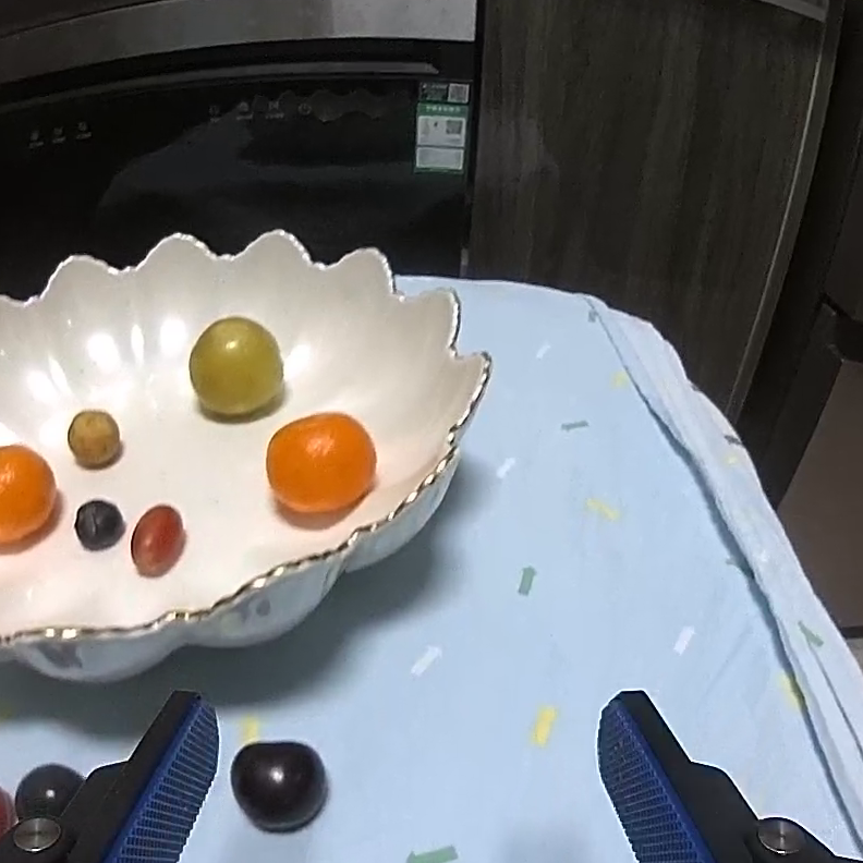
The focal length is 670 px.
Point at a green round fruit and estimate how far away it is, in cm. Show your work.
Pixel: (236, 363)
Edge pixels: (192, 381), (279, 352)
Size in the image = sqrt((279 - 192)**2 + (381 - 352)**2) = 92 px
Real size ~ 4.4 cm
Distance from the camera = focal length * real size / size in the image = 670 * 4.4 / 92 = 32.0 cm
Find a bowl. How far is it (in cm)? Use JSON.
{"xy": [110, 338], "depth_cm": 34.0}
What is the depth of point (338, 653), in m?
0.23
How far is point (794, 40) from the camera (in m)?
0.41
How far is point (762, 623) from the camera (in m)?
0.23
